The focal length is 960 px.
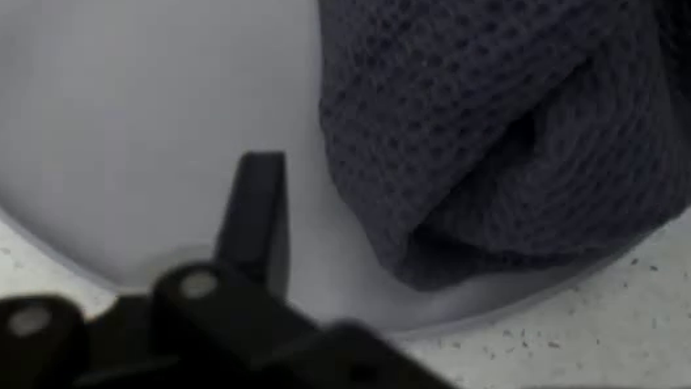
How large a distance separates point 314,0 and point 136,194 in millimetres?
77

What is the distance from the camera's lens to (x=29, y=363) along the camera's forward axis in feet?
0.33

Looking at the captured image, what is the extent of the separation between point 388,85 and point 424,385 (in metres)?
0.14

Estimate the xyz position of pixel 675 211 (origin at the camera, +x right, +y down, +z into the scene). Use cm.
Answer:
(8.0, 0.4, 23.3)

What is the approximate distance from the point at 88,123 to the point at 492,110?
0.12 m

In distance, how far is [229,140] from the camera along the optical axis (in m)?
0.28

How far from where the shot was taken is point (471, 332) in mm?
310

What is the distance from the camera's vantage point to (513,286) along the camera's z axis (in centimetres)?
28.9

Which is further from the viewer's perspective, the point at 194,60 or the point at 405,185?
the point at 194,60

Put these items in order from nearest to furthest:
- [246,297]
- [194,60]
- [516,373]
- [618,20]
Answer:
[246,297] < [618,20] < [194,60] < [516,373]

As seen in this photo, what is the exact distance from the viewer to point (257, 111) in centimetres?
27.5

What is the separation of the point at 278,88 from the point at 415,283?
2.64 inches

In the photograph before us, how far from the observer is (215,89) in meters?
0.27

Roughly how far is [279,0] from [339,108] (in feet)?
0.14

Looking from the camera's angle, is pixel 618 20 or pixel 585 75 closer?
pixel 618 20

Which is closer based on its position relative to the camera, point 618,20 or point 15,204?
point 618,20

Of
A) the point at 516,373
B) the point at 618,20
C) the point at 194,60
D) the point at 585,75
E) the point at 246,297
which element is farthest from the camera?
the point at 516,373

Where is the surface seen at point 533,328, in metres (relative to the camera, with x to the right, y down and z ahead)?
(0.060, 0.042, 0.310)

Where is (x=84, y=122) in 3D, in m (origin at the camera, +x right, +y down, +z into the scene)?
(-0.075, -0.021, 0.274)

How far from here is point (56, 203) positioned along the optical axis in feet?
0.91

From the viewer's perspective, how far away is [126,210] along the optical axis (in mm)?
281

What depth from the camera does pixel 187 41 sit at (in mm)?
267

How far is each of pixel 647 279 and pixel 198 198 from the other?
0.14m
